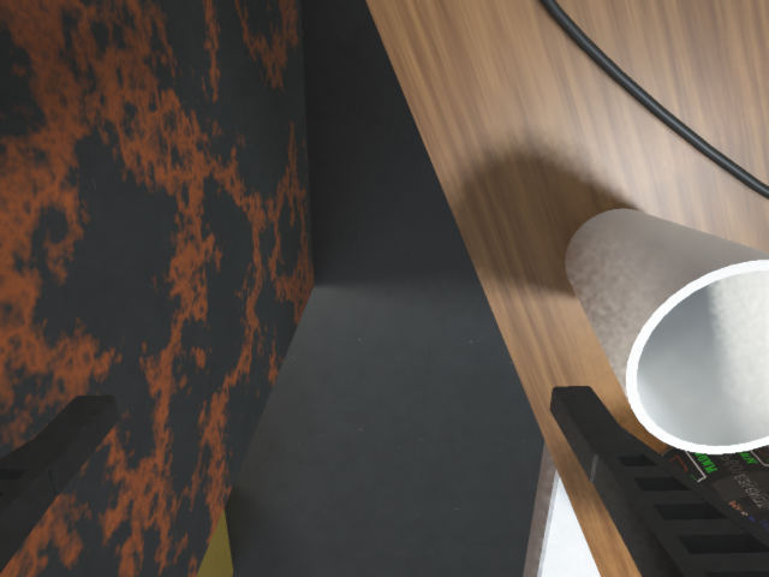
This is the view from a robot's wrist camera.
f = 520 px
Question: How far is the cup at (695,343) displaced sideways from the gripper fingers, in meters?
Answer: right 0.137 m

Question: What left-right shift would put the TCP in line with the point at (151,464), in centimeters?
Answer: left 17.9 cm

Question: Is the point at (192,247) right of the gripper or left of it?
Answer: left

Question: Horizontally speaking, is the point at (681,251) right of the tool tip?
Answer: yep

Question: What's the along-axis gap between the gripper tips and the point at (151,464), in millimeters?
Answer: 258 mm

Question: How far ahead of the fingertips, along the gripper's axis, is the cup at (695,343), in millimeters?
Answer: 82 mm

